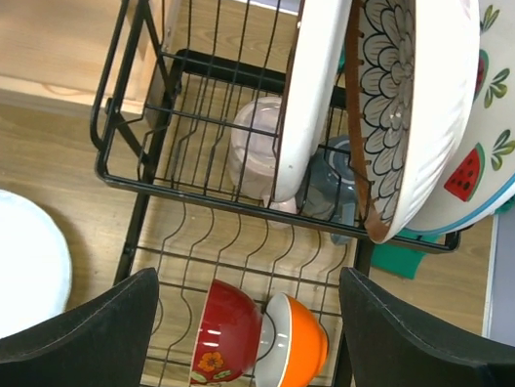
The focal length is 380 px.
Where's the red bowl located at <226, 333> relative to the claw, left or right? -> Looks like left.
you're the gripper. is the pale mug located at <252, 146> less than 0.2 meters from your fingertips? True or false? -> false
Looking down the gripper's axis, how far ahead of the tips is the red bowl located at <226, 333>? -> The red bowl located at <226, 333>: 82 millimeters.
